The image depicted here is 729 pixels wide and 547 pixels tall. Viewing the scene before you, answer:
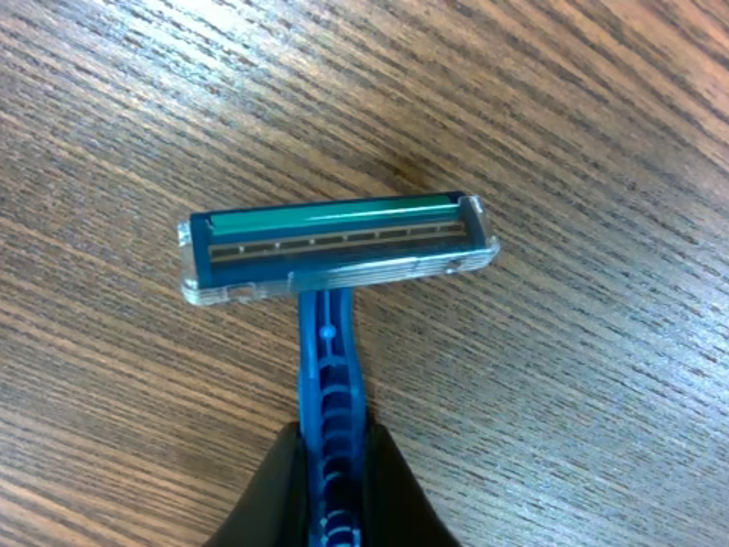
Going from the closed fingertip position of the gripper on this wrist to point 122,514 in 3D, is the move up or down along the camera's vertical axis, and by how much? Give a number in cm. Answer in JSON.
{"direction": "down", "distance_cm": 1.7}

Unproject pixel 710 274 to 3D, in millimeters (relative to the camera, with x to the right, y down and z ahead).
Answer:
(61, 0, 90)

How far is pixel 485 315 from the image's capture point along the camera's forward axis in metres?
0.090

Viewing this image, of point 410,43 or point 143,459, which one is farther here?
point 143,459

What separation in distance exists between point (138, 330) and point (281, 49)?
54 mm

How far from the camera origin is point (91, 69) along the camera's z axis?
0.072m

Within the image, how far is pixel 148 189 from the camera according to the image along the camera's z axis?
0.079 meters

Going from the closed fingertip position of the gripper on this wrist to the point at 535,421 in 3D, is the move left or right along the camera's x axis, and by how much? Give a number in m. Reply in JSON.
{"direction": "right", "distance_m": 0.039}

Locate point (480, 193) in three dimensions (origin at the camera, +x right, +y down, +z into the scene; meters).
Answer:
(0.019, -0.013, 0.082)

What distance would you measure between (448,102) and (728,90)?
44 millimetres

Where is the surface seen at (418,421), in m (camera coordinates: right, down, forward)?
(0.010, 0.029, 0.097)

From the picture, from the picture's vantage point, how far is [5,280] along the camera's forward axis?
0.083m

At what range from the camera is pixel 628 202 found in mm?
84

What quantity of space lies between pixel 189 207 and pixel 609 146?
0.069m

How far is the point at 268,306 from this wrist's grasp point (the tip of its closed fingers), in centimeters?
3.1

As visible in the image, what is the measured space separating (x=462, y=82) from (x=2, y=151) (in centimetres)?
7.4

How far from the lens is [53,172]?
0.253ft

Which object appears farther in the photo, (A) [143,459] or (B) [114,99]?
(A) [143,459]

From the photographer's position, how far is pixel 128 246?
0.082m

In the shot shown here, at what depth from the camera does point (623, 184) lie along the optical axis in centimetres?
8.3

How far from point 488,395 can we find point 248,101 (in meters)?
0.068

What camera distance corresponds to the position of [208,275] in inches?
2.48

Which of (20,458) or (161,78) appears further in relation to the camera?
(20,458)

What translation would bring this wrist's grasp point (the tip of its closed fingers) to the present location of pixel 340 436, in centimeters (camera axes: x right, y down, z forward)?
(0.2, -0.6, -1.1)

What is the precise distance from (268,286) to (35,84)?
49 millimetres
